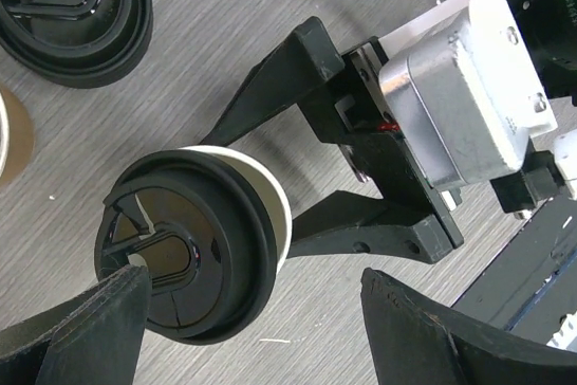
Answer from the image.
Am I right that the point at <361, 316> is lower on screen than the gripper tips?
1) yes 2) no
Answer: 1
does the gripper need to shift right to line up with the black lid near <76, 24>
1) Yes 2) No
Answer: 2
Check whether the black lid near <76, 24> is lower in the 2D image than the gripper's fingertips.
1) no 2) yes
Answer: 1
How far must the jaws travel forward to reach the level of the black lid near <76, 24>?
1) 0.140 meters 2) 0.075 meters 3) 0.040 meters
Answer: 1
